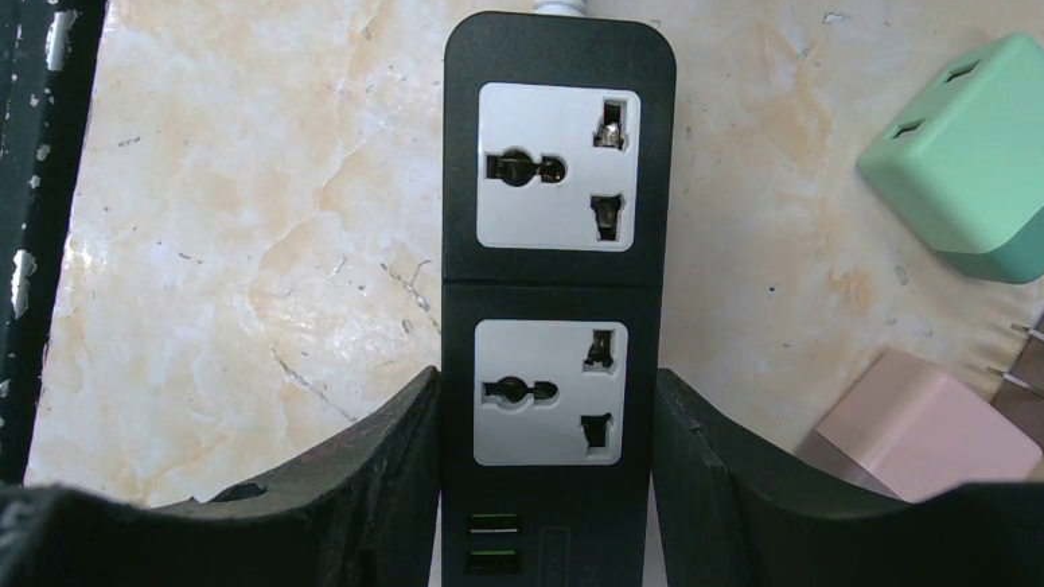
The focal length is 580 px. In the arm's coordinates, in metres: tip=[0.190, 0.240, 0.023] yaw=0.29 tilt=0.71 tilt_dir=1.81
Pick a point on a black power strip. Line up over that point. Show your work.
Black power strip: at (544, 521)
Where the gripper would land: (555, 380)
Gap right in the picture ≈ -0.003 m
Gap up in the picture ≈ -0.026 m
Picture right, in the arm's axes = (cos(yaw), sin(yaw)) = (cos(0.29), sin(0.29)) = (0.958, 0.286)
Picture up, in the arm's axes = (-sin(yaw), cos(yaw)) = (-0.286, 0.958)
Move = gap right × picture right + gap up × picture up = -0.003 × (0.958, 0.286) + (-0.026) × (-0.286, 0.958) = (0.005, -0.026) m
Goal = tip + move = (0.190, 0.240) + (0.005, -0.026) = (0.195, 0.214) m
Distance to move = √(0.005² + (-0.026)²) = 0.026 m
Lined up before moving (within 0.02 m)? 0.026 ≥ 0.02, so no
